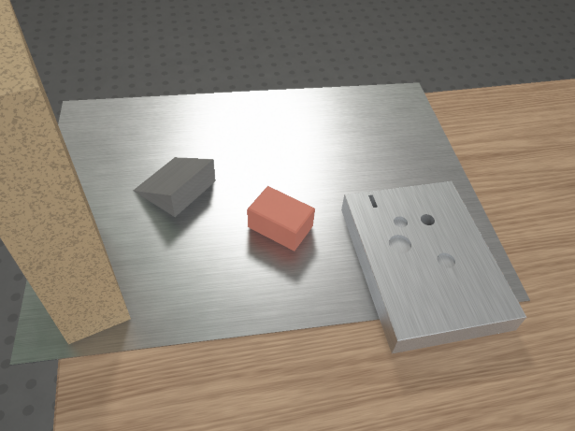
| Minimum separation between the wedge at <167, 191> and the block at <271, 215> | 0.059m |
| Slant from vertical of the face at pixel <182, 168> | 61° |
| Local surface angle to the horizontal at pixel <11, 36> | 0° |
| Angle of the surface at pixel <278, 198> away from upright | 90° |
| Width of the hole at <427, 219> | 0.013m |
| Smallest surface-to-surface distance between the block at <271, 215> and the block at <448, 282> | 0.032m |
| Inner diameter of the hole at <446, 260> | 0.015m |
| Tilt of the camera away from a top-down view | 39° |
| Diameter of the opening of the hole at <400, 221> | 0.013m |
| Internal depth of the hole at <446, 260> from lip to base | 0.003m |
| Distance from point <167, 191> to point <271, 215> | 0.098m |
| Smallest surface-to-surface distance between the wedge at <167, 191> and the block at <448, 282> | 0.127m |
